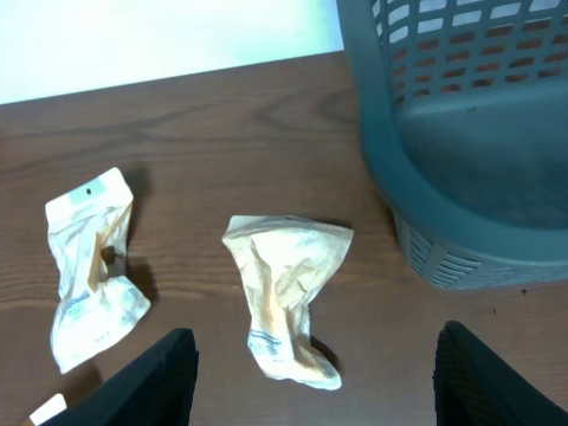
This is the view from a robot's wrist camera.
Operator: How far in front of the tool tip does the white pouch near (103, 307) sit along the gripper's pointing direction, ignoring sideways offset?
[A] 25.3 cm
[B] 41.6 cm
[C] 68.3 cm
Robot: [A]
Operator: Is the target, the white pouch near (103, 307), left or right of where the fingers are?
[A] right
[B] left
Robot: [B]
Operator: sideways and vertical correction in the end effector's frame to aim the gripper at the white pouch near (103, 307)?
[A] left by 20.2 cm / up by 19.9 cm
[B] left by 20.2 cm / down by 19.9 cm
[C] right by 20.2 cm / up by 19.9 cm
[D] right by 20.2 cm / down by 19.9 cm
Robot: [B]
